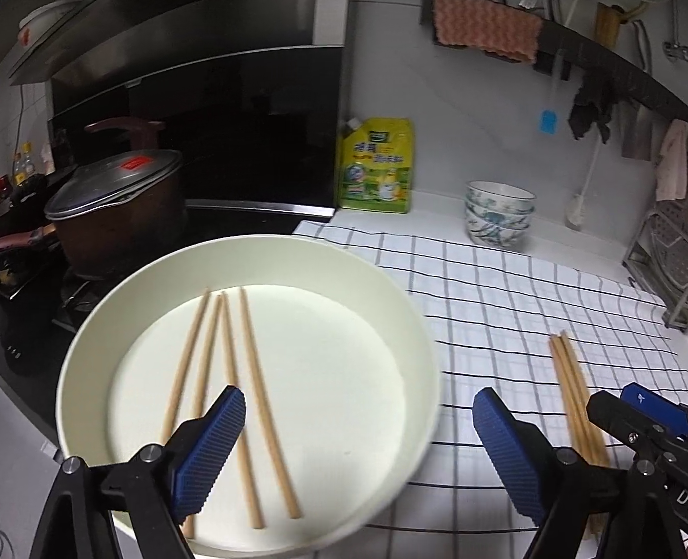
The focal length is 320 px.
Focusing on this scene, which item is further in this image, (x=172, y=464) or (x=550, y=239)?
(x=550, y=239)

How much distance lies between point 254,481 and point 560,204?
664 millimetres

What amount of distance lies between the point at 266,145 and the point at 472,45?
14.58 inches

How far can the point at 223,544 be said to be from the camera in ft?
0.433

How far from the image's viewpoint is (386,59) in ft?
1.467

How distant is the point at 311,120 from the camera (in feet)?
1.518

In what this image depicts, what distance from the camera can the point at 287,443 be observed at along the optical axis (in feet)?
0.650

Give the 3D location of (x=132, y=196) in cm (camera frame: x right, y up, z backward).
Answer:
(-20.8, 8.6, -25.2)

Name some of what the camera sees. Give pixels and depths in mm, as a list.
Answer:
- bowl (104, 320): 221 mm

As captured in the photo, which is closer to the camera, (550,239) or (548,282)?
(548,282)

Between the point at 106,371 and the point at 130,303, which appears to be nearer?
the point at 106,371

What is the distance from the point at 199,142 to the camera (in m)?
0.515

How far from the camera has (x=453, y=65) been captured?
1.402 feet

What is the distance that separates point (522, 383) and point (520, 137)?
17.30 inches

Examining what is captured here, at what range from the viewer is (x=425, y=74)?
449 millimetres

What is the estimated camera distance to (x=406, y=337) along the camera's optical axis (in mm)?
248

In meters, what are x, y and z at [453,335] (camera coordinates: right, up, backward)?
(0.120, -0.060, -0.324)

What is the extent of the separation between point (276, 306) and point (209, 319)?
0.070 m
